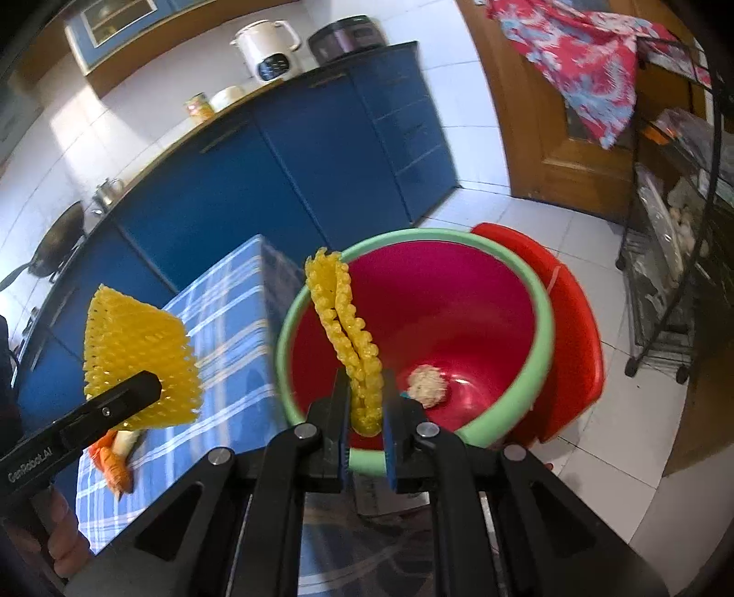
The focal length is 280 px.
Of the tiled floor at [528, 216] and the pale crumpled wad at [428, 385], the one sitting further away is the tiled floor.
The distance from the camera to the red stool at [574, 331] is 21 cm.
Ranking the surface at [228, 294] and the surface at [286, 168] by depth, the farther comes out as the surface at [286, 168].
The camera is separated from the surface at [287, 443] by 7 cm.
